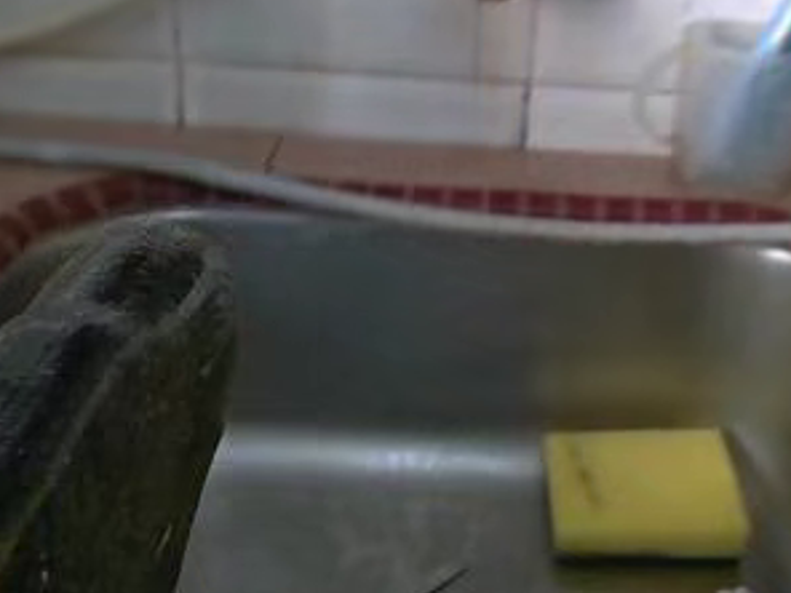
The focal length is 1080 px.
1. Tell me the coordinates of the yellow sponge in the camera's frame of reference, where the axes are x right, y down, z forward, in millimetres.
65, 143, 532
